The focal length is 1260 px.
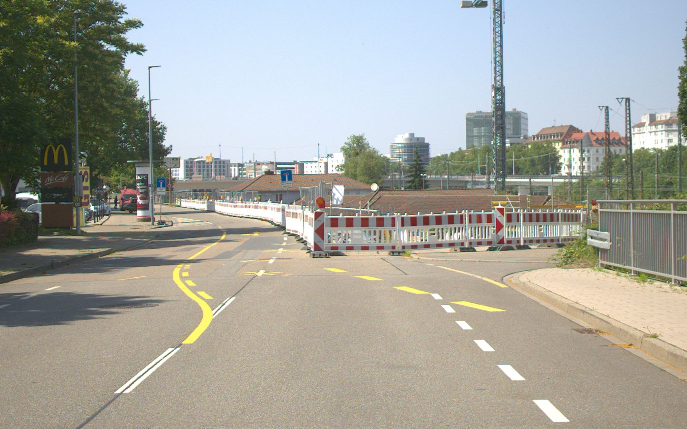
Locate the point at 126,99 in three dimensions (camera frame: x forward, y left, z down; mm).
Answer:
(60909, 10557, -5583)

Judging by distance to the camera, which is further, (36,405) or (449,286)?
(449,286)

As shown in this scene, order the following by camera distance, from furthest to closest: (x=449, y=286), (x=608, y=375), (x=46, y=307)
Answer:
(x=449, y=286)
(x=46, y=307)
(x=608, y=375)

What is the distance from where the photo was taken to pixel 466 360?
11.9 metres

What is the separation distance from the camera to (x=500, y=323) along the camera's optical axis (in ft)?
50.3

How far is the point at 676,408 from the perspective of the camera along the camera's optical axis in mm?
9239

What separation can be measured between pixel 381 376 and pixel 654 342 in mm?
3162

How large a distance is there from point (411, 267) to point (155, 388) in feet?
55.7

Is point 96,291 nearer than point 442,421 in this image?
No

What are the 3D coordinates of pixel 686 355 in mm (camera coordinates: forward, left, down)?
(11298, -3082, 1262)

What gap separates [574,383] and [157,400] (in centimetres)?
344

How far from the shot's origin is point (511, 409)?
905cm

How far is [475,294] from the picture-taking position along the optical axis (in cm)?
1935

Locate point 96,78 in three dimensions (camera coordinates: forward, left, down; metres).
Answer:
(59.46, 11.72, -6.41)

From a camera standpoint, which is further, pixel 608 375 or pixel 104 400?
pixel 608 375

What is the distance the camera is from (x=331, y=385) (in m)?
10.3

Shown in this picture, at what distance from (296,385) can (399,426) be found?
193 cm

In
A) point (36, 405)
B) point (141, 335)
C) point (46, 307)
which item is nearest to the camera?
point (36, 405)

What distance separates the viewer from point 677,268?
776 inches

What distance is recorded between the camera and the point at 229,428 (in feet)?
27.7

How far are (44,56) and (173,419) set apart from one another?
4878 centimetres

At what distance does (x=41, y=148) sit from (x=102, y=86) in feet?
34.8

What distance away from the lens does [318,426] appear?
8.48 metres
